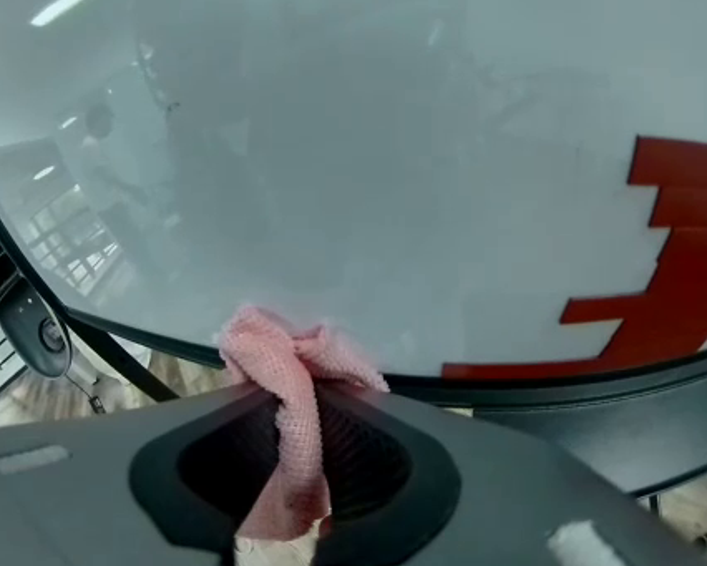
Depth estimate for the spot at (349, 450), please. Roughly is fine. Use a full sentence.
The camera sees the spot at (349, 450) at a depth of 9 cm.
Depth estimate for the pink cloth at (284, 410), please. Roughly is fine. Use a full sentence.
The camera sees the pink cloth at (284, 410) at a depth of 9 cm.
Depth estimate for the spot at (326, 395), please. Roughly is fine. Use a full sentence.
The camera sees the spot at (326, 395) at a depth of 10 cm.
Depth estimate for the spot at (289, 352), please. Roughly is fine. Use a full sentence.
The camera sees the spot at (289, 352) at a depth of 10 cm.
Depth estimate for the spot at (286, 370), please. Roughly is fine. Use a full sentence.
The camera sees the spot at (286, 370) at a depth of 10 cm.
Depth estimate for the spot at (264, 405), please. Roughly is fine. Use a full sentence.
The camera sees the spot at (264, 405) at a depth of 9 cm.
